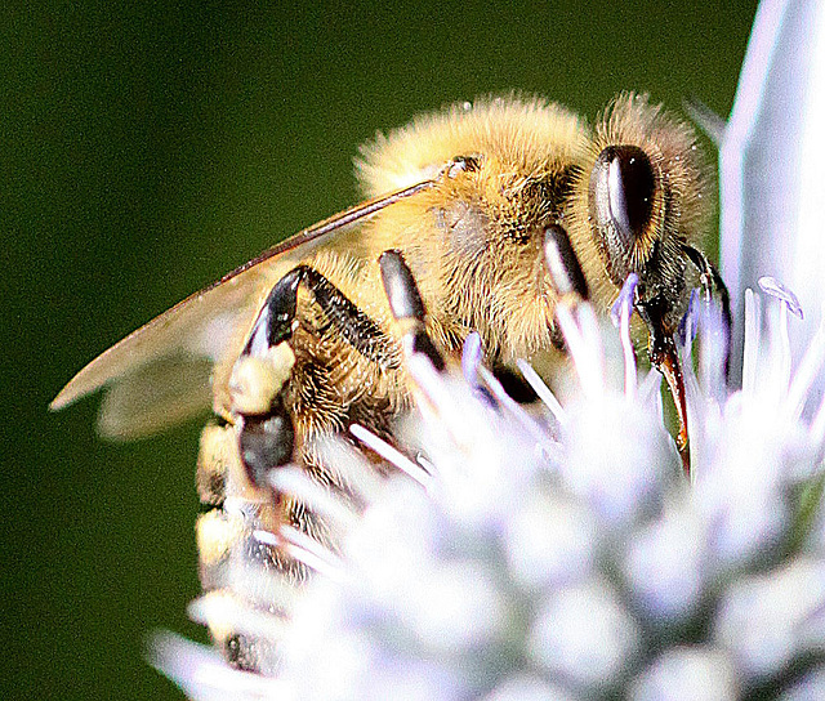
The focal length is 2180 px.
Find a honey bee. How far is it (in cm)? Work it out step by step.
Position in the image: (418, 290)
Opposite edges: (108, 434), (691, 130)
Apparent size = √((691 − 108)² + (434 − 130)²) = 657 px
Physical size ≈ 1.1 cm
Distance = focal length × physical size ÷ apparent size = 2180 × 1.1 ÷ 657 = 3.6 cm
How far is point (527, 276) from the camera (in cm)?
3.7
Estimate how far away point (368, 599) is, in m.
0.032
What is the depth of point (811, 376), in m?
0.035
